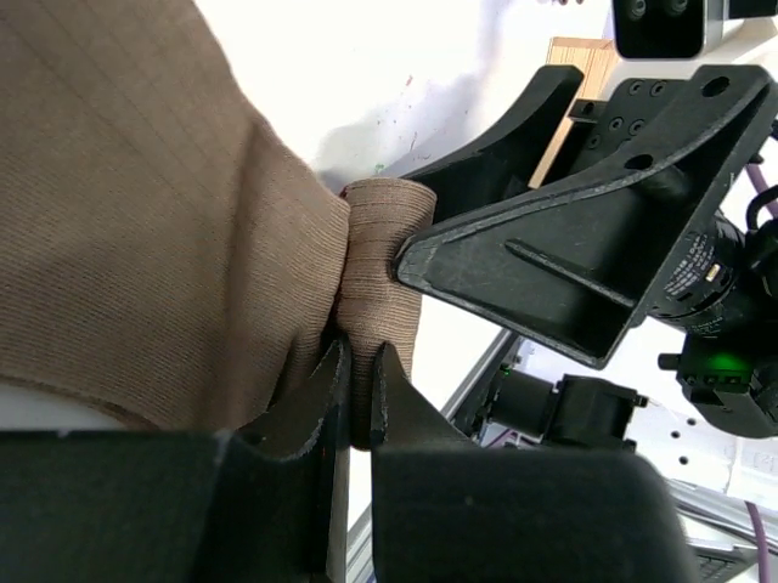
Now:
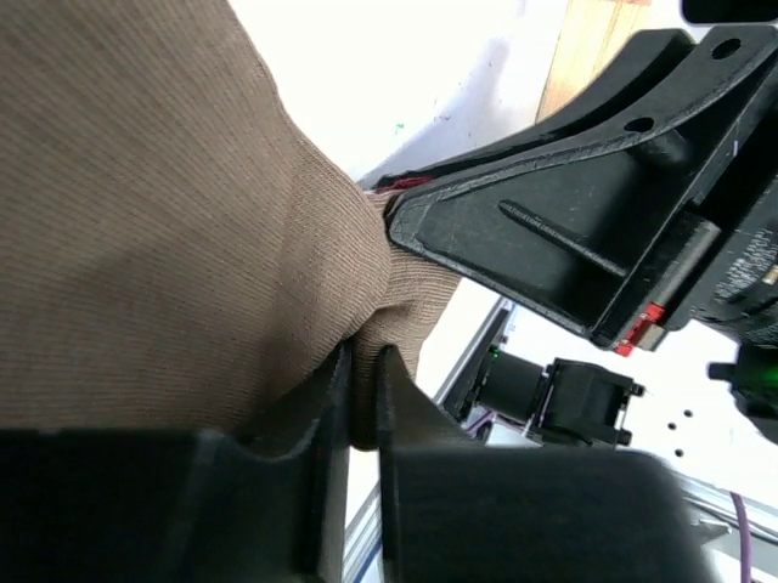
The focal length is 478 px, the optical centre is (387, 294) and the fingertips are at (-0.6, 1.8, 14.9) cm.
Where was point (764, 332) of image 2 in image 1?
[708, 325]
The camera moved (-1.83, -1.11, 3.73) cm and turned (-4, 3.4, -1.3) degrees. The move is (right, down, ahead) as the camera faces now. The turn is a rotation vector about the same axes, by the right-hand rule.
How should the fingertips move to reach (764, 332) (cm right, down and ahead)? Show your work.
Match in image 1: (708, 325)
Lens distortion: small
Corrected for the turn = (708, 325) rotated by (4, -3.4, 1.3) degrees = (667, 298)
Disparity in x = 667 − 764 = -97 px
Pixels from centre = 667 − 387 = 280 px
Depth = (focal length × move right − pixels from centre × move ahead) ÷ disparity = (478 × (-1.83) − 280 × 3.73) ÷ (-97) = (-874.74 − 1044.4) ÷ (-97) = -1919.14 ÷ (-97) = 19.8 cm
Right of the camera ≈ 15.9 cm
Down from the camera ≈ 1.6 cm
From the fingertips = (right, down, depth) − fingertips = (15.9, 1.6, 19.8) − (-0.6, 1.8, 14.9) = (16.5, -0.2, 4.9) cm
Between the fingers? no
